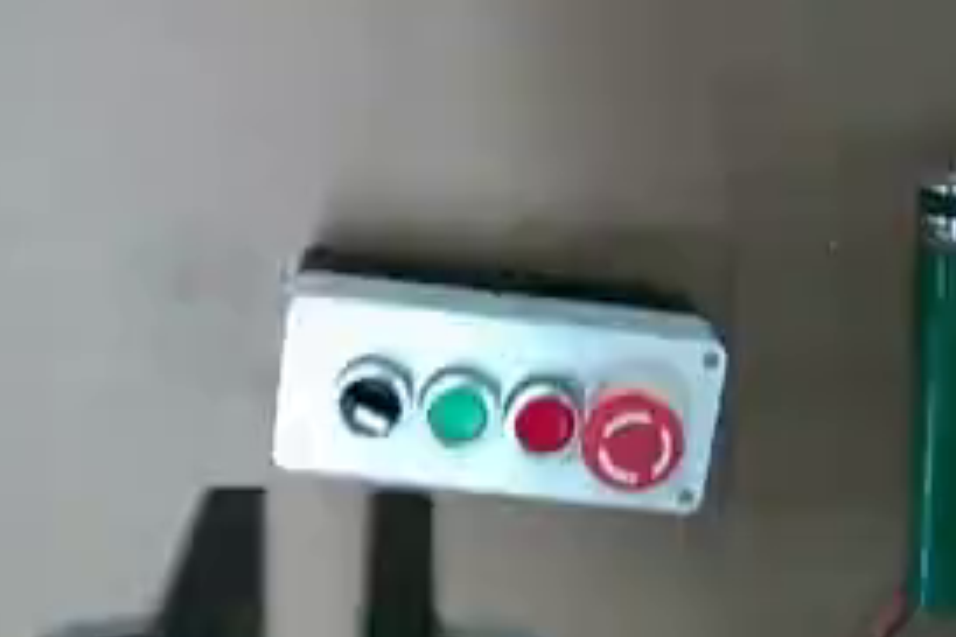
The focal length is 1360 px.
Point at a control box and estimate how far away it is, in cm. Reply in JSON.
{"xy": [414, 383], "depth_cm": 52.2}
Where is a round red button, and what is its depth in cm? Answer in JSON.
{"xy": [635, 435], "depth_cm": 50.5}
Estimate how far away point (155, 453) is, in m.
0.600
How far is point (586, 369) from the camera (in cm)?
52.3
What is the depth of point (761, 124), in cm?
57.3
